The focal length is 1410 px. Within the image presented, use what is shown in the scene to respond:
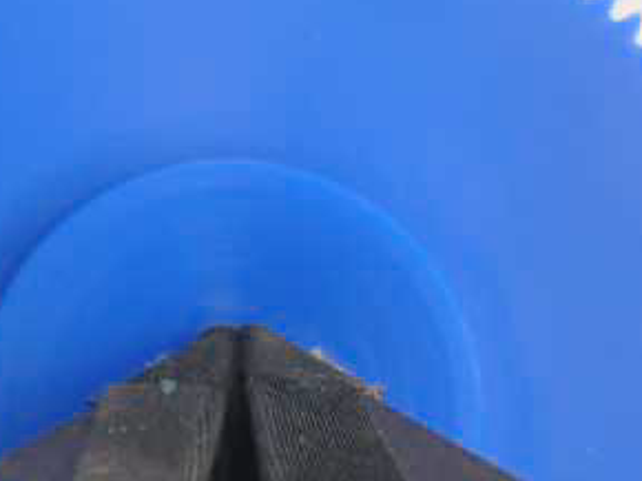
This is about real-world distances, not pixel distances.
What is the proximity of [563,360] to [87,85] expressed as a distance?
0.06m

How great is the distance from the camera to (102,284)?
0.519ft

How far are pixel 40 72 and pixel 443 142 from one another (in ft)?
0.15

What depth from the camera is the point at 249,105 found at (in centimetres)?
16.3

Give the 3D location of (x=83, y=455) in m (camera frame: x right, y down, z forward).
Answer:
(-0.018, 0.017, 0.107)

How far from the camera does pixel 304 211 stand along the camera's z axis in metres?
0.16

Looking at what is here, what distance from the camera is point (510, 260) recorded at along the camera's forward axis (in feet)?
0.55

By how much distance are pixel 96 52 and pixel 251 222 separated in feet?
0.09

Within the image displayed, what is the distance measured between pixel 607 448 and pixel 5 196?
0.07m

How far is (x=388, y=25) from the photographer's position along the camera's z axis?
0.545ft

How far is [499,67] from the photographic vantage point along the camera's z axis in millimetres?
168

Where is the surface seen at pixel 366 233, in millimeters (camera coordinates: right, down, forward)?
(5, -1, 163)

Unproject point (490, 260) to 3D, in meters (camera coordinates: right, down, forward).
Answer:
(0.020, 0.002, 0.166)

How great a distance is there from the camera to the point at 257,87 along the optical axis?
0.16 meters

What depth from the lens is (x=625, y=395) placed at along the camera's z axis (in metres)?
0.17

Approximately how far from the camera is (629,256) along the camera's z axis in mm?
169
